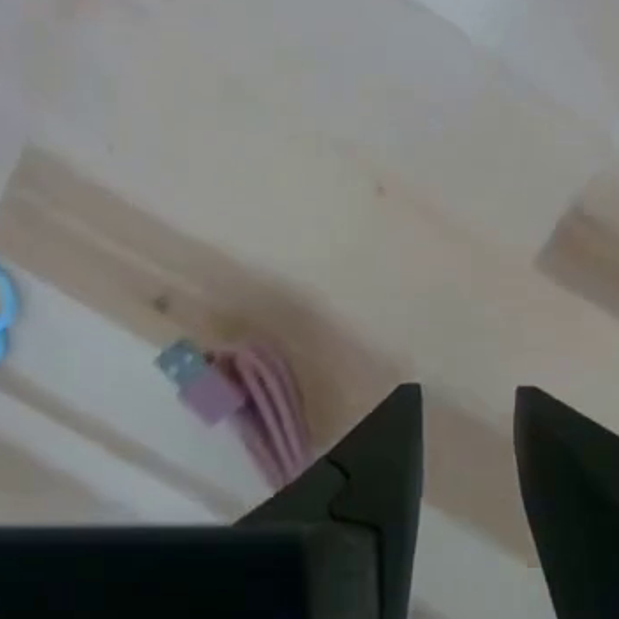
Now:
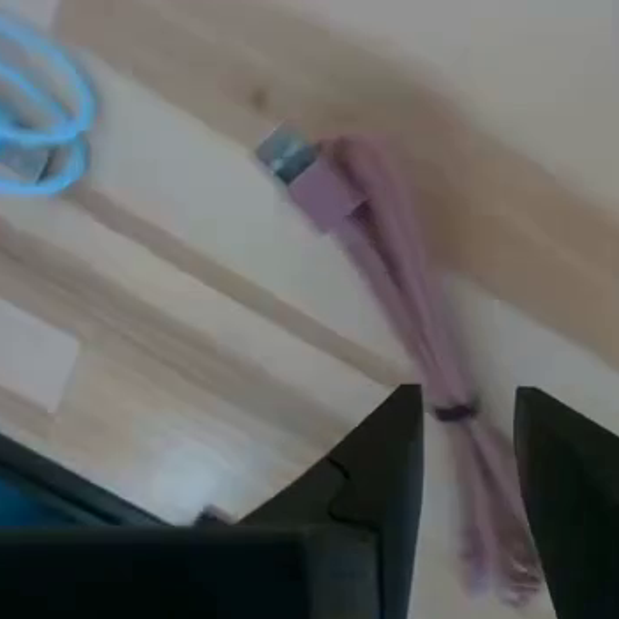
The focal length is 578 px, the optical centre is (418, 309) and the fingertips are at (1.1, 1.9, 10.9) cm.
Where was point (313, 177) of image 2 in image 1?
[205, 382]
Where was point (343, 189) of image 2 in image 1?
[232, 391]
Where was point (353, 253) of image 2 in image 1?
[243, 438]
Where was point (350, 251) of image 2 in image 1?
[240, 437]
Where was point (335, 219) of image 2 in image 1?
[226, 412]
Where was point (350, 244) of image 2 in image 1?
[240, 432]
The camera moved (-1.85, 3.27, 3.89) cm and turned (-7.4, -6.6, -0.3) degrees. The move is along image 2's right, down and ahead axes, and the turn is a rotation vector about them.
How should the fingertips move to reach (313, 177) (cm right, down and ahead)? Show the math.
Same point in image 1: (205, 382)
Lens distortion: small
Corrected for the turn = (205, 382) rotated by (7.4, 6.6, 0.3) degrees = (279, 305)
Shift in y = 305 - 177 = 128 px
Pixels from centre = 305 - 309 = -4 px
Depth = (focal length * move down - pixels from centre * move ahead) / shift = (578 * 3.27 - (-4) * 3.89) / 128 = (1890.06 - (-15.56)) / 128 = 1905.62 / 128 = 14.9 cm
Right of the camera = (x - centre x) * depth / focal length = (313 - 418) * 14.9 / 578 = -2.7 cm
Down from the camera = (y - centre y) * depth / focal length = (177 - 309) * 14.9 / 578 = -3.4 cm
Offset = (right, down, depth) - fingertips = (-2.7, -3.4, 14.9) - (1.1, 1.9, 10.9) = (-3.8, -5.3, 4.0) cm
Between the fingers? no
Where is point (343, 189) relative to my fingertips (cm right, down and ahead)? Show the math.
Same point in image 1: (232, 391)
Lens distortion: small
Corrected for the turn = (232, 391) rotated by (7.4, 6.6, 0.3) degrees = (304, 314)
Shift in y = 314 - 189 = 125 px
Pixels from centre = 314 - 309 = 5 px
Depth = (focal length * move down - pixels from centre * move ahead) / shift = (578 * 3.27 - 5 * 3.89) / 125 = (1890.06 - 19.45) / 125 = 1870.61 / 125 = 15.0 cm
Right of the camera = (x - centre x) * depth / focal length = (343 - 418) * 15.0 / 578 = -1.9 cm
Down from the camera = (y - centre y) * depth / focal length = (189 - 309) * 15.0 / 578 = -3.1 cm
Offset = (right, down, depth) - fingertips = (-1.9, -3.1, 15.0) - (1.1, 1.9, 10.9) = (-3.0, -5.0, 4.1) cm
Between the fingers? no
